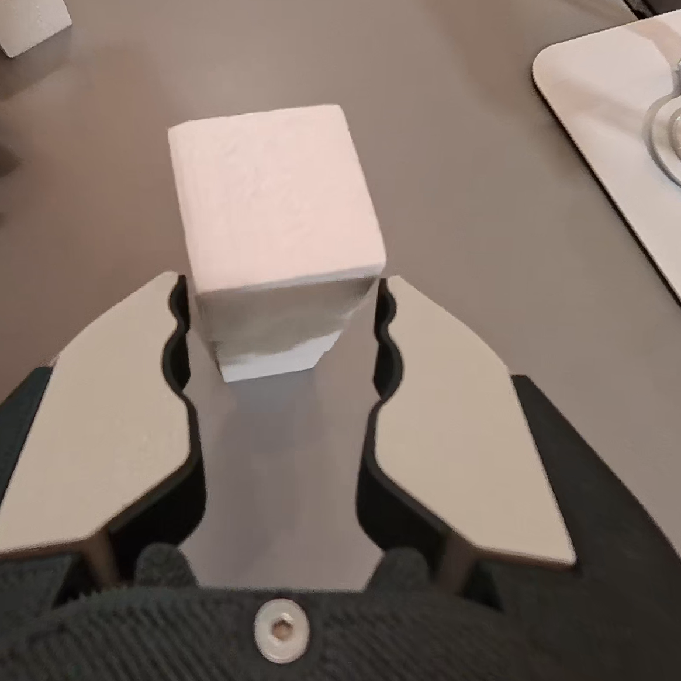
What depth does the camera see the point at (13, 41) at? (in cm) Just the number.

26.5

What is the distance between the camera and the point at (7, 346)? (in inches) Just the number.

9.1

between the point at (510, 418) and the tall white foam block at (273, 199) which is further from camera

tall white foam block at (273, 199)

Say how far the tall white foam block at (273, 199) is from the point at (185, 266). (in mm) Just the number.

162

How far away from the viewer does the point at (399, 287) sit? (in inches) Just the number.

4.8

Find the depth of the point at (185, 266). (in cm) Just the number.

26.0

